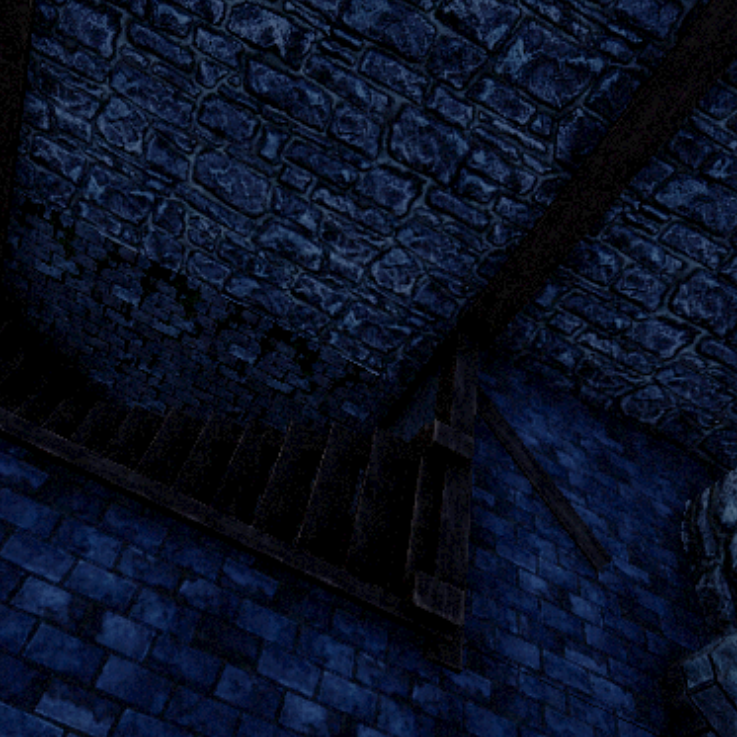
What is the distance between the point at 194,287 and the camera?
688cm

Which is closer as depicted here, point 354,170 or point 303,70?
point 303,70

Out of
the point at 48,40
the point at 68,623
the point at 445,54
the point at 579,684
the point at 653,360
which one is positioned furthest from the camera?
the point at 653,360

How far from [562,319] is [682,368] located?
131 cm

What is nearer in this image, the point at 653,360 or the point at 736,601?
the point at 736,601

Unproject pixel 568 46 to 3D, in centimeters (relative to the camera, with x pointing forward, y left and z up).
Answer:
(488, -152, 248)

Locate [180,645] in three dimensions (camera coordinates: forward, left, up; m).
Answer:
(3.36, 1.01, -1.46)

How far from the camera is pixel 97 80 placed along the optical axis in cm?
558

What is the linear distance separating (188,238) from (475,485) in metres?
3.81

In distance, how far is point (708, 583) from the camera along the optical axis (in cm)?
558

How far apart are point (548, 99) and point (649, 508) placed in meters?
3.81

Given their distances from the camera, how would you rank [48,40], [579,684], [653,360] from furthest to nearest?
[653,360] > [48,40] > [579,684]

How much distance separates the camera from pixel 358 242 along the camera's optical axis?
6206mm

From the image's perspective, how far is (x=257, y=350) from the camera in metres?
7.31

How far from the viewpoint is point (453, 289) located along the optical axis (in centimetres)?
638

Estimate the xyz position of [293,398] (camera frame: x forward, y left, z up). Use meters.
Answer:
(7.68, 0.94, -0.35)

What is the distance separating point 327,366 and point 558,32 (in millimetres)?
4015

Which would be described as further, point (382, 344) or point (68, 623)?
point (382, 344)

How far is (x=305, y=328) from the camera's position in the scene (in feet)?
22.9

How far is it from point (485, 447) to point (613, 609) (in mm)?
1553

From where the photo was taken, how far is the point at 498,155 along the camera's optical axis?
547cm

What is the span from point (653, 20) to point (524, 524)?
393 centimetres

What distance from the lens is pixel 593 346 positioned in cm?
654
